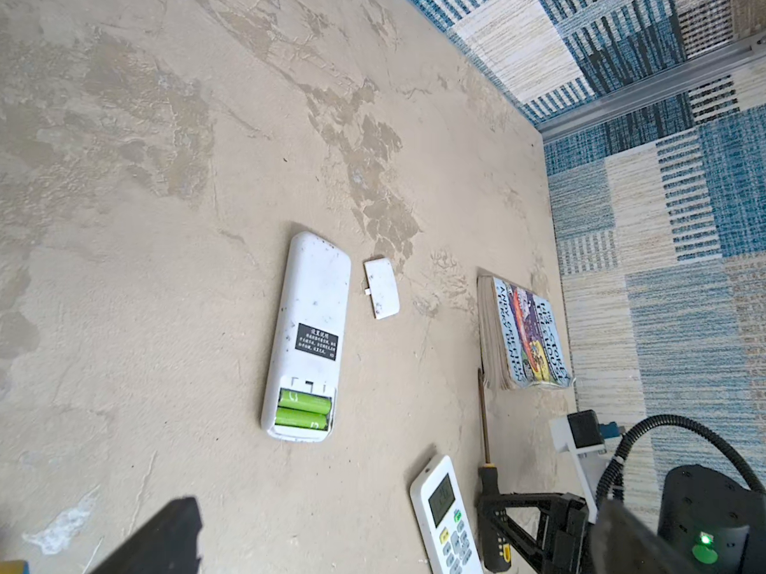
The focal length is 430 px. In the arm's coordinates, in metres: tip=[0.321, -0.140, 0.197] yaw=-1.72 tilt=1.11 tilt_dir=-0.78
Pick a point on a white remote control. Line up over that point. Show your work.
White remote control: pixel (306, 336)
Where the gripper would land: (98, 482)
Gap right in the picture: about 0.102 m
Gap up in the picture: about 0.080 m
Picture right, in the arm's axes = (cos(yaw), sin(yaw)) = (cos(-1.72), sin(-1.72)) = (-0.149, -0.989)
Picture up, in the arm's axes = (-sin(yaw), cos(yaw)) = (0.989, -0.149)
Move = gap right * picture right + gap up * picture up = 0.102 * (-0.149, -0.989) + 0.080 * (0.989, -0.149) = (0.064, -0.113) m
Goal = tip + move = (0.321, -0.140) + (0.064, -0.113) = (0.385, -0.253) m
Distance to move = sqrt(0.064^2 + (-0.113)^2) = 0.130 m
Lined up to begin with (within 0.02 m)? 0.130 >= 0.02, so no
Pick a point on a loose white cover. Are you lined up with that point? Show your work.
Loose white cover: pixel (381, 287)
Where the gripper would land: (98, 482)
Gap right in the picture: about 0.192 m
Gap up in the picture: about 0.138 m
Picture right, in the arm's axes = (cos(yaw), sin(yaw)) = (cos(-1.72), sin(-1.72)) = (-0.149, -0.989)
Picture up, in the arm's axes = (-sin(yaw), cos(yaw)) = (0.989, -0.149)
Move = gap right * picture right + gap up * picture up = 0.192 * (-0.149, -0.989) + 0.138 * (0.989, -0.149) = (0.108, -0.210) m
Goal = tip + move = (0.321, -0.140) + (0.108, -0.210) = (0.429, -0.350) m
Distance to move = sqrt(0.108^2 + (-0.210)^2) = 0.236 m
Lined up (within 0.02 m)? 0.236 >= 0.02, so no
